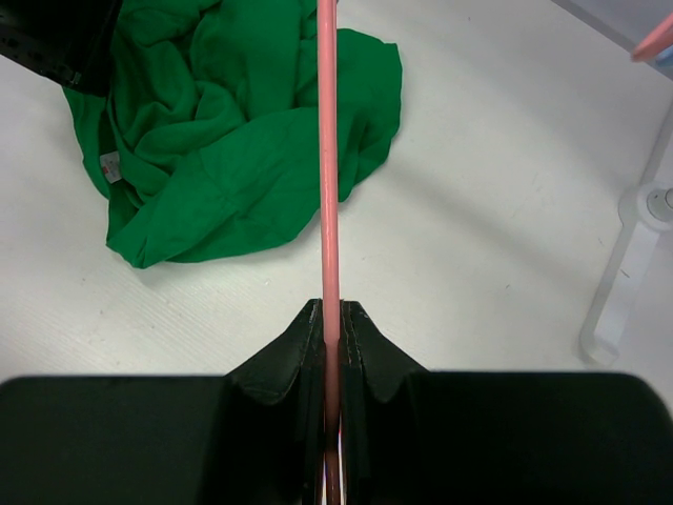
Measured from the camera, the closer of pixel <268, 137> and pixel <309, 392> is pixel <309, 392>.
Looking at pixel <308, 179> and pixel <412, 92>, the one further back is pixel <412, 92>.
Relative to the camera, pixel <493, 25> sits at a depth of 49.1 cm.
Looking through the camera, pixel <487, 169> is about 45.4 cm away.
From where the picture was taken, pixel <185, 400> is about 3.3 cm away.
Going straight from pixel <185, 400> to pixel <493, 25> covers 57.5 cm.
The real-world distance between pixel <487, 169> and pixel <308, 179> is approximately 20.6 cm.
